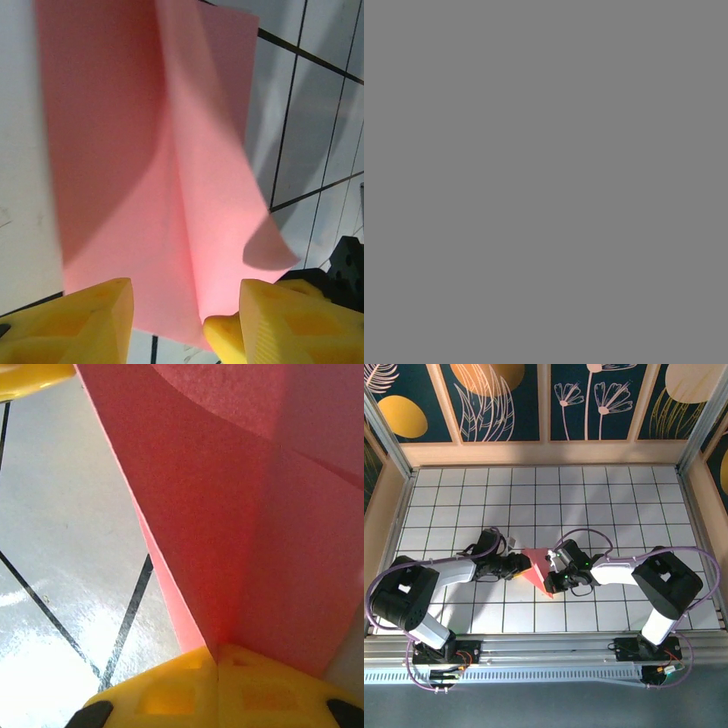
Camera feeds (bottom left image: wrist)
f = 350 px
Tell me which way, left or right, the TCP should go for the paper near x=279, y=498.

It's right for the paper near x=279, y=498.

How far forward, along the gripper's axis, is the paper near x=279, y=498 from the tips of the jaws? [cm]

Approximately 0.7 centimetres.

